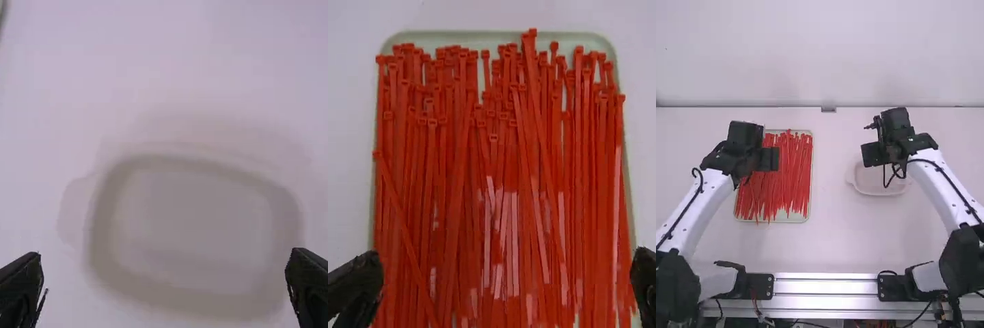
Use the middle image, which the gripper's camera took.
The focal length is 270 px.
What's the along-axis gap between the gripper tips and the tray @ (486,35)? A rough figure will do. Use a full sentence.
The remaining forward travel before the fingers are even with the tray @ (486,35) is 271 mm.
How far must I translate sideways so my jaws align with the tray @ (486,35)? A rough figure will do. Use a full sentence.
To be in line with the tray @ (486,35), the fingertips should slide 23 mm left.
Compute the up-down displacement of the tray @ (486,35) from the gripper's pointing axis in the gripper's own frame. A rough figure will do. Use a full sentence.
Aligning the fingers with the tray @ (486,35), as seen in the wrist camera, takes a vertical move of 73 mm up.
